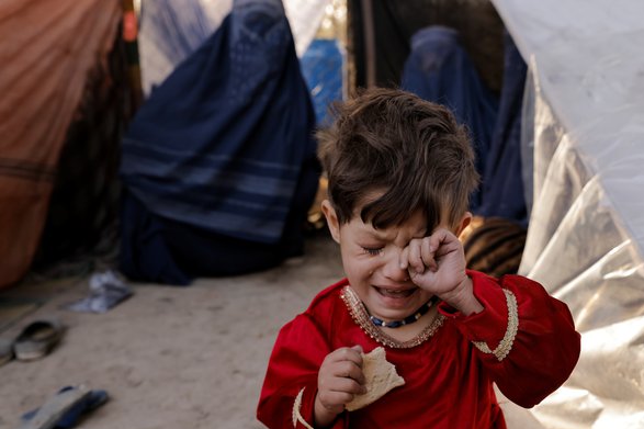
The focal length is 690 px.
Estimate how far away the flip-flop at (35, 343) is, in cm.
289.3
